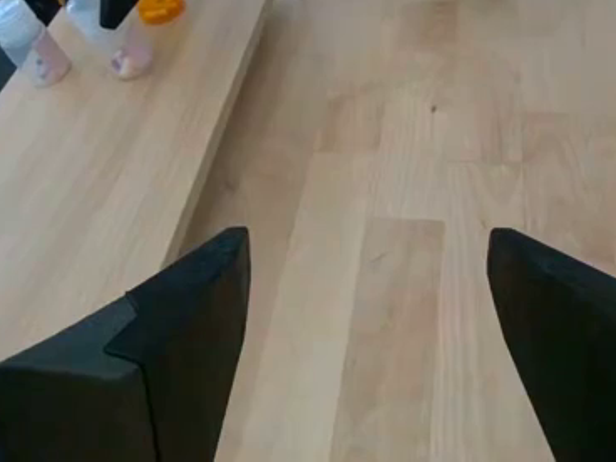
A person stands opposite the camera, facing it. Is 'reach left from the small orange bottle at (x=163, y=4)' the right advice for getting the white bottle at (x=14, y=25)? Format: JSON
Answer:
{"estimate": "no"}
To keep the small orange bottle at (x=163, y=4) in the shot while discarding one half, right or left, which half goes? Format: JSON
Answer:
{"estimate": "right"}
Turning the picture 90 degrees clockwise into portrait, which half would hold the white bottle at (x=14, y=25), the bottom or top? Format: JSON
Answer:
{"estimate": "top"}
